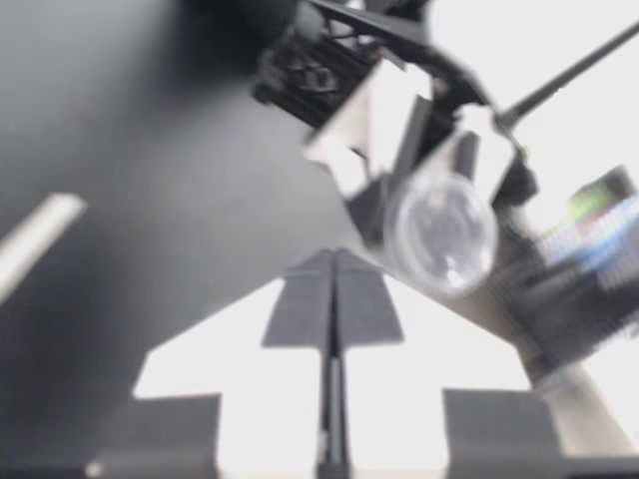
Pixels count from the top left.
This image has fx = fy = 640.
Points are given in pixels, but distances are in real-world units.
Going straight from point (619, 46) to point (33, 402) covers 28.7 inches.
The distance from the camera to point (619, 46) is 29.4 inches.
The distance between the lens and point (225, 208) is 16.7 inches.
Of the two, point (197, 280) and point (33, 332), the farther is point (197, 280).
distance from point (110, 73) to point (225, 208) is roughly 4.3 inches
